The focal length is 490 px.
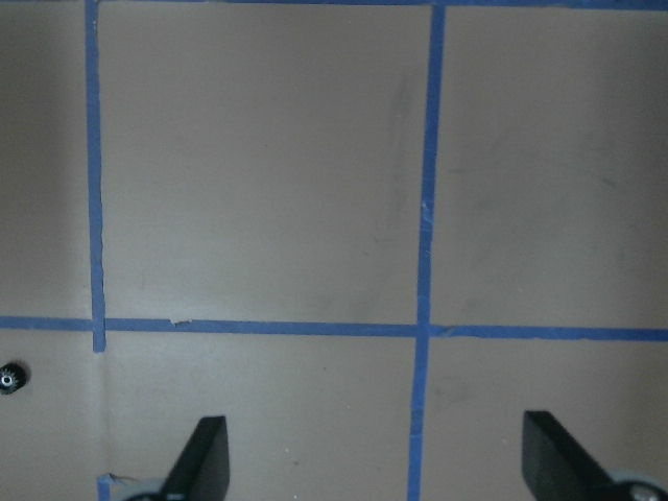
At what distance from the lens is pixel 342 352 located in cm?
37.2

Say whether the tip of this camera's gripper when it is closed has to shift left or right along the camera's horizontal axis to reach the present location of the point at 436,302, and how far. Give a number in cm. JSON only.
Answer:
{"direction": "right", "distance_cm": 6.4}

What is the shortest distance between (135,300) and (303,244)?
0.134 m

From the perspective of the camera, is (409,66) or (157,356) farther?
(157,356)

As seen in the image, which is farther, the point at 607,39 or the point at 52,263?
the point at 52,263

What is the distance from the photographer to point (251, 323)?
1.213ft

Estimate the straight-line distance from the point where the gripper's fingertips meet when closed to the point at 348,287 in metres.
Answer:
0.208

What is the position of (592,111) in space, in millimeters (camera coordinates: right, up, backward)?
(184, 100, -347)

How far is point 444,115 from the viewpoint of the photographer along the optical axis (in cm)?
34.9

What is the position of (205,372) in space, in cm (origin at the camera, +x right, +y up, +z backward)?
(-10.1, -9.4, -37.5)

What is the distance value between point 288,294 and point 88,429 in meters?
0.193

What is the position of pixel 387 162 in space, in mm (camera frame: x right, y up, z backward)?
(38, 64, -353)

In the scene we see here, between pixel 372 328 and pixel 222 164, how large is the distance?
0.165 metres

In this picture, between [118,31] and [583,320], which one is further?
[583,320]

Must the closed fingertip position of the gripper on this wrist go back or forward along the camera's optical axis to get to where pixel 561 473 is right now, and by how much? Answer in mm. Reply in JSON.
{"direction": "back", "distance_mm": 40}

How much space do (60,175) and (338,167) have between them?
20.5 centimetres

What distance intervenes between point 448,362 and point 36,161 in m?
0.342

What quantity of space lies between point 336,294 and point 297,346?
5.0 centimetres

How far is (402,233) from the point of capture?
36.0 centimetres

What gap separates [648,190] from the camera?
0.355m

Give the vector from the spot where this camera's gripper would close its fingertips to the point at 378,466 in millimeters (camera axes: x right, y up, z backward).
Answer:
(22, -113, -224)

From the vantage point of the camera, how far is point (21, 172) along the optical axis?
35.6cm

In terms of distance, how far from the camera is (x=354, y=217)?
35.9 cm

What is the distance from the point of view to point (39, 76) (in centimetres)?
34.6

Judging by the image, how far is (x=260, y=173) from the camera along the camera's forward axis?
35.5 centimetres
